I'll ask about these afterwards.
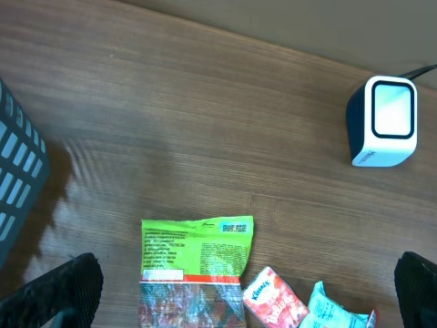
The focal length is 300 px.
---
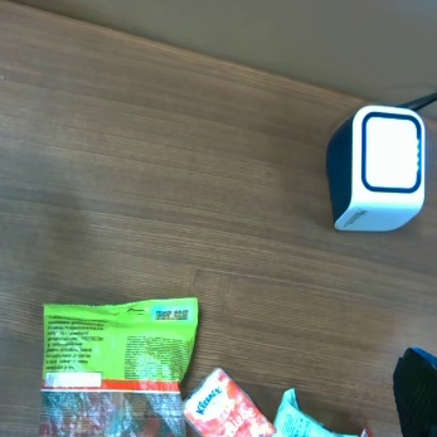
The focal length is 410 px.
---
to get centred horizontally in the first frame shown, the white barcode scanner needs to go left.
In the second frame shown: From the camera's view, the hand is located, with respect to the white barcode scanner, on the left.
